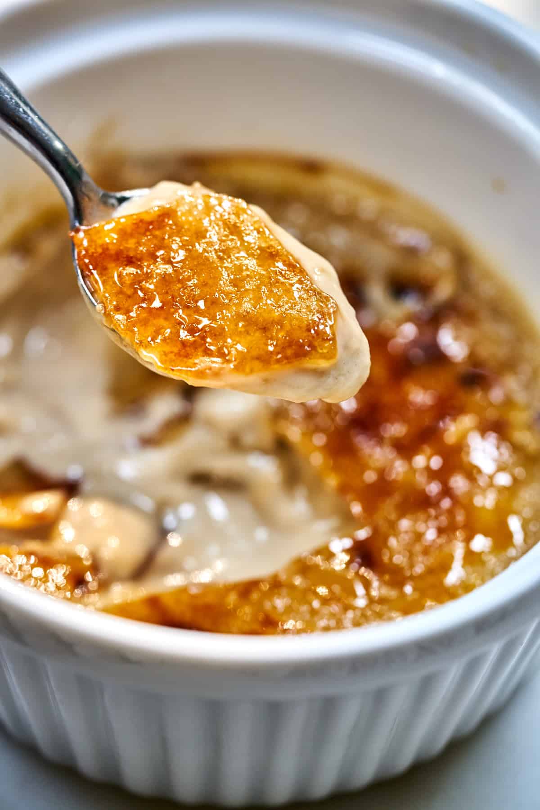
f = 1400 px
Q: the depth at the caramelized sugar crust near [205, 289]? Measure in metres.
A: 0.188 m.
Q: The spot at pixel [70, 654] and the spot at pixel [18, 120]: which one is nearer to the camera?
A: The spot at pixel [70, 654].
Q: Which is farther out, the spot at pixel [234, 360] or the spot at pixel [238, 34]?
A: The spot at pixel [238, 34].
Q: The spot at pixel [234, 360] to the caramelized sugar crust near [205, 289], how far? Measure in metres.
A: 0.011 m.
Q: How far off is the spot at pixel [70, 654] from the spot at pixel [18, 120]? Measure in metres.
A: 0.081 m.
